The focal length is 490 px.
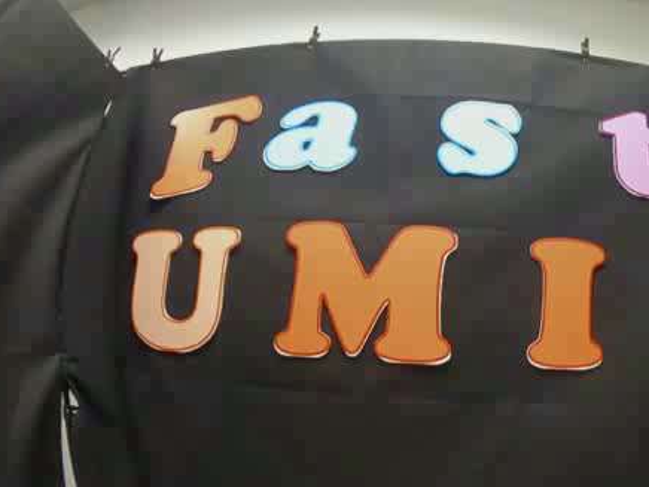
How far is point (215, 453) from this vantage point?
3.642 feet

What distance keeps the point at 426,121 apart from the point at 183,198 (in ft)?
2.345

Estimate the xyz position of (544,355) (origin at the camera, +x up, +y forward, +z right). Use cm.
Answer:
(-26.9, 92.9, 46.0)

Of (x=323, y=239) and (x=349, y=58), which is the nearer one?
(x=323, y=239)

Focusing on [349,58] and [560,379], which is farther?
[349,58]

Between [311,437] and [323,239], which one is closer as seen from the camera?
[311,437]

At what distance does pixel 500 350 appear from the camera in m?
0.962

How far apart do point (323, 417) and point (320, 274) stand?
0.372 m

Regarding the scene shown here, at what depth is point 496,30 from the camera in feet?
7.225

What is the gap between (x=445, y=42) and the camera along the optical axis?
4.700ft

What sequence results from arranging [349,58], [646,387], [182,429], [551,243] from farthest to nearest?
1. [349,58]
2. [182,429]
3. [551,243]
4. [646,387]

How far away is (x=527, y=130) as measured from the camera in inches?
47.08

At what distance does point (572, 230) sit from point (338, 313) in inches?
23.10

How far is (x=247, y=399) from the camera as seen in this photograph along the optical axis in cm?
111.4

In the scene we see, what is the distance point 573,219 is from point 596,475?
2.255ft

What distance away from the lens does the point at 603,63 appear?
1.296 meters

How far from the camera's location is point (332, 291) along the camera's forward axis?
1.128m

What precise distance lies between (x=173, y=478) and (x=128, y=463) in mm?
207

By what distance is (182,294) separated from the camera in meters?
1.275

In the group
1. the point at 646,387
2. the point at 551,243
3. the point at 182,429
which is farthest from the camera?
the point at 182,429

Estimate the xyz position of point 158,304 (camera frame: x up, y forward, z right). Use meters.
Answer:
(-0.160, 1.295, -0.469)

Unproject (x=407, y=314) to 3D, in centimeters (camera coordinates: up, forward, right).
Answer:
(-18.0, 105.2, 18.1)

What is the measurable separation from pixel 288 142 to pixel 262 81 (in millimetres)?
338
